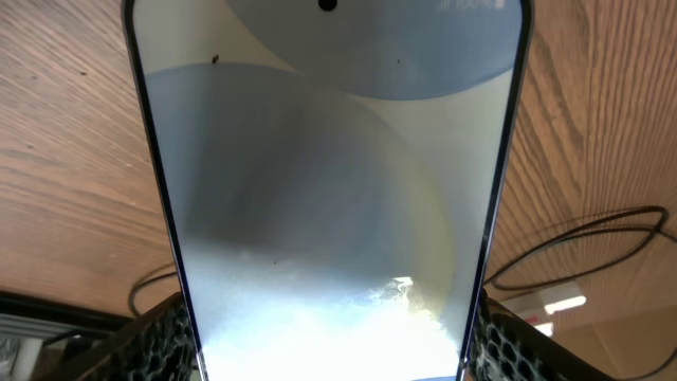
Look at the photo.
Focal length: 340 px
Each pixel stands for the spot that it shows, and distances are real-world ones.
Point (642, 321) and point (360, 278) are 98.2 centimeters apart.
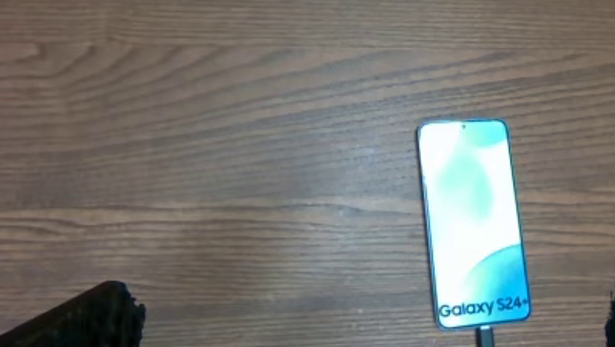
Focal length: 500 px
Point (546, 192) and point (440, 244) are 10.3 centimeters apart.
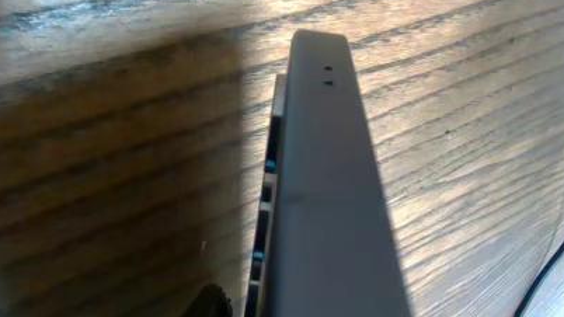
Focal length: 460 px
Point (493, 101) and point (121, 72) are 13.4 centimeters apart.
